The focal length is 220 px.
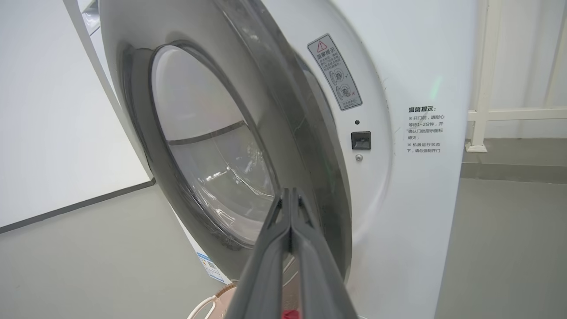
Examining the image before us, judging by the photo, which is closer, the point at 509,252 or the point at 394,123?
the point at 394,123

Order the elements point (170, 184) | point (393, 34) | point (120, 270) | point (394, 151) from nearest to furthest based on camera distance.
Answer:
point (393, 34) → point (394, 151) → point (170, 184) → point (120, 270)

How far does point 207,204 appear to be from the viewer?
17.59 inches

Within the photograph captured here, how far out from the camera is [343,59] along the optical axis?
22.7cm

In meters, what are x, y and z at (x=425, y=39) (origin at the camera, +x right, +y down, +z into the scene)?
(0.117, -0.114, 0.174)

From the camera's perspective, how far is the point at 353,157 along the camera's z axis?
0.888 feet

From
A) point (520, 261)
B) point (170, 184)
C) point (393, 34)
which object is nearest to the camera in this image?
point (393, 34)

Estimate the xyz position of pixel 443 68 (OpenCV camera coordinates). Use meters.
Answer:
(0.134, -0.091, 0.177)

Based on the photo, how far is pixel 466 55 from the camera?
0.543 feet

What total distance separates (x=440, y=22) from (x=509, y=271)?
680mm

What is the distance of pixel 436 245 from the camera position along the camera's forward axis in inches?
9.97

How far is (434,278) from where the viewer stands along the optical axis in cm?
27.7

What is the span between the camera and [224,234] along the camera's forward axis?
435 millimetres

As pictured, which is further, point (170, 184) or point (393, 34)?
point (170, 184)

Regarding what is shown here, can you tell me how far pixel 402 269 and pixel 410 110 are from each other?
0.21 meters

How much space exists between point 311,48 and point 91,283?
1.15 m

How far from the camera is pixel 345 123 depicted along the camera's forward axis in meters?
0.26

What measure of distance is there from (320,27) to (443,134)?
161 millimetres

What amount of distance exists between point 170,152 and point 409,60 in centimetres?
40.2

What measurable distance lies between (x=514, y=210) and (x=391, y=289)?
715mm

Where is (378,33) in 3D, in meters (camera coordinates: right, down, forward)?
(0.085, -0.129, 0.190)

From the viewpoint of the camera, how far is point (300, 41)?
237 millimetres

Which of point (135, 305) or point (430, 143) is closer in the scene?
point (430, 143)
